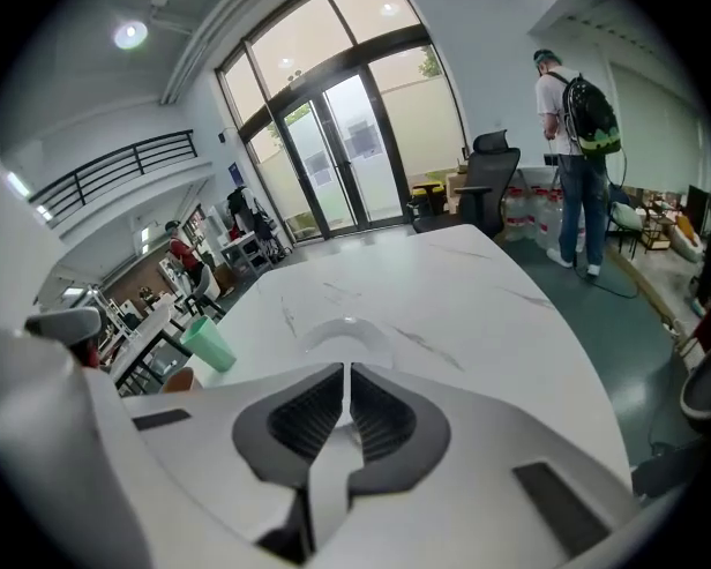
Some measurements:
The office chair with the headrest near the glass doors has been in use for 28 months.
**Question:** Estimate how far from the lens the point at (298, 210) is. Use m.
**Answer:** Approximately 3.15 meters

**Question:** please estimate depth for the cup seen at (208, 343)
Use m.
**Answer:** Approximately 0.23 meters

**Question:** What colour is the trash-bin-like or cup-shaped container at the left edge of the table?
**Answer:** Mint green

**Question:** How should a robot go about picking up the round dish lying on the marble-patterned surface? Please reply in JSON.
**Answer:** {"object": "round dish", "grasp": "pinch the rim gently", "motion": "lift slowly and keep it level"}

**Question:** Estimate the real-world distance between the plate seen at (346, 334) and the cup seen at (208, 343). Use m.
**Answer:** Approximately 0.23 meters

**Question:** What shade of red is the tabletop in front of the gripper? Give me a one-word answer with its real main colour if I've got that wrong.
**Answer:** White

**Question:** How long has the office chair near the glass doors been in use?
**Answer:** The office chair has been in use for 28 months.

